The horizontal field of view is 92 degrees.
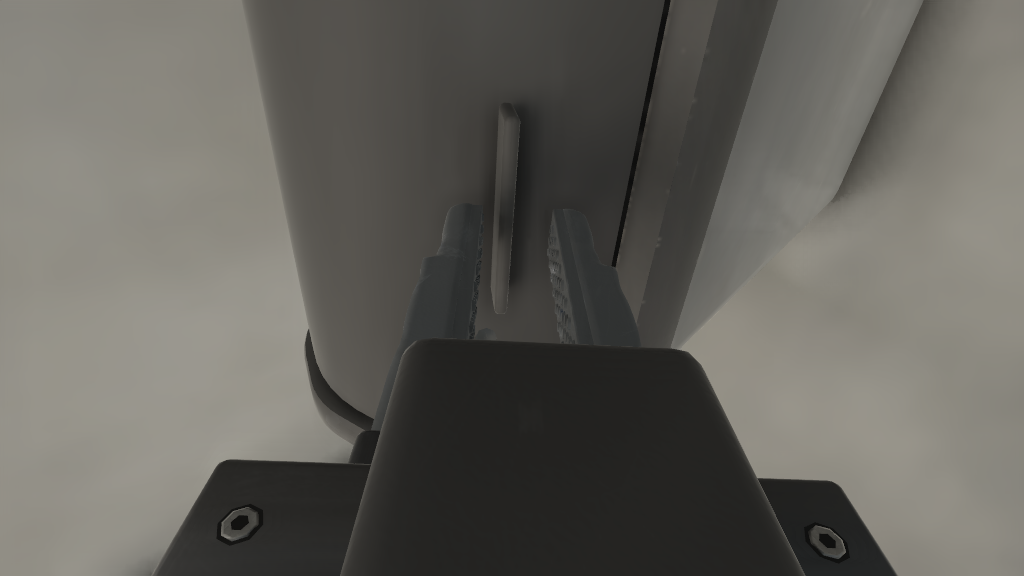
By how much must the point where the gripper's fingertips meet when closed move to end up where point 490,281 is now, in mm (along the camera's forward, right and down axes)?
(35, -10, 17)

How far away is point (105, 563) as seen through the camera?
1.833 ft

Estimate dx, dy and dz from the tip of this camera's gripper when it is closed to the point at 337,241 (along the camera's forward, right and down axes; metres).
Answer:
(0.040, -0.075, 0.000)

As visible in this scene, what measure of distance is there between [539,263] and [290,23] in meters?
0.12

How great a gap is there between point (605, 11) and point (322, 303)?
17.5cm

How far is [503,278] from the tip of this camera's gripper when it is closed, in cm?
2.2

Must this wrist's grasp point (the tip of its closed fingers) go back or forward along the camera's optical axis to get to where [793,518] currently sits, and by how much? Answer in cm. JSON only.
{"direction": "back", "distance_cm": 10.7}

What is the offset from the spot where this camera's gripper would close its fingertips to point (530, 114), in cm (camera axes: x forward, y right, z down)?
(0.0, 0.5, -3.9)

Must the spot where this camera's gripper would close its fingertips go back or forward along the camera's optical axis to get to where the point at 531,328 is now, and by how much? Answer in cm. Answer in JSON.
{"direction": "forward", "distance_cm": 5.3}

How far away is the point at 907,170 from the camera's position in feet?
1.46

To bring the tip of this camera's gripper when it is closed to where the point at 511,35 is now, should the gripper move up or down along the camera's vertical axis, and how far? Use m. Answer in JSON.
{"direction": "up", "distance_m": 0.059}

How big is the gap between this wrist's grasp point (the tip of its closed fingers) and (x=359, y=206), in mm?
67

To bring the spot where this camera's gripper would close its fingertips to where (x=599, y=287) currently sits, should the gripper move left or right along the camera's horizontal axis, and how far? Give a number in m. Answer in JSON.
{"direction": "right", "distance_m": 0.020}

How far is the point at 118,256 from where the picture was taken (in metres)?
0.40

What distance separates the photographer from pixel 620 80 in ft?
0.55

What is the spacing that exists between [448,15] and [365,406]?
19.1 cm

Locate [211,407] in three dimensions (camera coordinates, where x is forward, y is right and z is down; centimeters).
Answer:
(54.0, -32.9, 13.1)

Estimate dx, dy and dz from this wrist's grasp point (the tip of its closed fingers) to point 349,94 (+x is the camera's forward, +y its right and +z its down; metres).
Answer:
(0.001, -0.057, -0.046)

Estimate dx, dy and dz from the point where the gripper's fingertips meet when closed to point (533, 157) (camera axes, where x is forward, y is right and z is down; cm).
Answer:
(0.9, 0.6, -2.7)

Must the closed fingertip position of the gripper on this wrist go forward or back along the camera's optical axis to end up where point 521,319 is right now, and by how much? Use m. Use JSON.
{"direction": "forward", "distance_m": 0.049}
